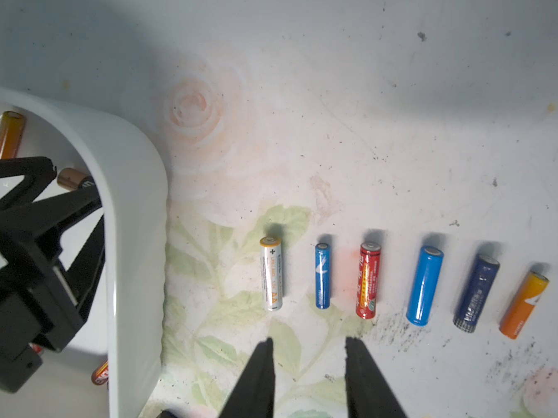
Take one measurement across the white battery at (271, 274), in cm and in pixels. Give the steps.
Real span ≈ 5.0 cm
Edges: (270, 236), (273, 310)
Span in pixels = sqrt((273 - 270)^2 + (310 - 236)^2) = 74 px
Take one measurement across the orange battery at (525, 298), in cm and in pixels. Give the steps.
Real span ≈ 4.4 cm
Edges: (506, 334), (540, 274)
Span in pixels = sqrt((540 - 506)^2 + (334 - 274)^2) = 69 px
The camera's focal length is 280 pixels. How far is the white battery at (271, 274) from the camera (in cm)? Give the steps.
Distance = focal length * real span / span in pixels = 280 * 5.0 / 74 = 18.9 cm
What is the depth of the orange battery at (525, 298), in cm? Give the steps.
Distance = focal length * real span / span in pixels = 280 * 4.4 / 69 = 17.9 cm
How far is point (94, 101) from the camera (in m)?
0.191
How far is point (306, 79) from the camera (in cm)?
17.0
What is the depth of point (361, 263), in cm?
18.4
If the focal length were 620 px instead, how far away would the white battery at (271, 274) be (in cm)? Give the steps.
Distance = focal length * real span / span in pixels = 620 * 5.0 / 74 = 41.9 cm
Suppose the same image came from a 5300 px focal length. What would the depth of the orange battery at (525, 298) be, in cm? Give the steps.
Distance = focal length * real span / span in pixels = 5300 * 4.4 / 69 = 338.0 cm
